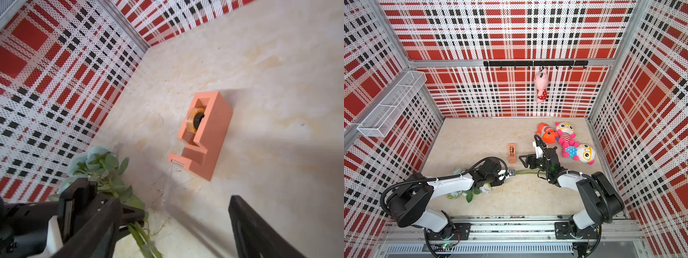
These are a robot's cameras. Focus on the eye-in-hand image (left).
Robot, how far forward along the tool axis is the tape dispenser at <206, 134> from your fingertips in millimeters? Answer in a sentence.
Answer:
The approach-axis offset between the TCP and the tape dispenser at <206, 134> is 112 millimeters.
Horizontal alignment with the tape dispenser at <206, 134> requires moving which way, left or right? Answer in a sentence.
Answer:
Relative to my fingers, the tape dispenser at <206, 134> is on my right.
